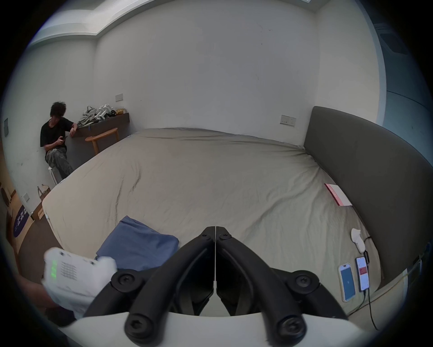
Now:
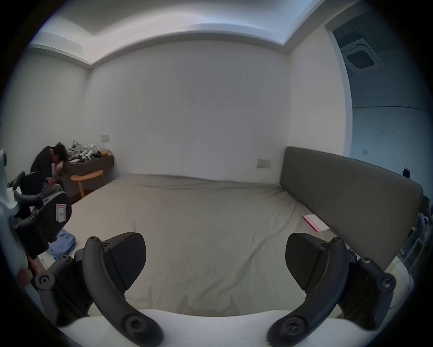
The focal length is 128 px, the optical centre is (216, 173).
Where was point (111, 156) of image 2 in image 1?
[126, 114]
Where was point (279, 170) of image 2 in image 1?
[304, 132]
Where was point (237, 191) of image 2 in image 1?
[257, 146]
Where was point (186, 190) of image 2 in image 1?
[200, 141]
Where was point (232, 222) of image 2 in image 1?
[246, 175]
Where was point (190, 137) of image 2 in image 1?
[207, 88]
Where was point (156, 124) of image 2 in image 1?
[171, 76]
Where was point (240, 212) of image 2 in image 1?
[257, 166]
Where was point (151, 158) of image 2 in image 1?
[166, 111]
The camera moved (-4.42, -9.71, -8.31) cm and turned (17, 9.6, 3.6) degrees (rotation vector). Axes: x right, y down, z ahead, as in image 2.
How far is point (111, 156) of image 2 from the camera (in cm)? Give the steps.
In image 1: (126, 114)
Lens distortion: too large to triangulate
Depth: about 138.5 cm
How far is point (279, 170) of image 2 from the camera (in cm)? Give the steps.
In image 1: (304, 132)
Lens distortion: too large to triangulate
Depth: about 149.8 cm
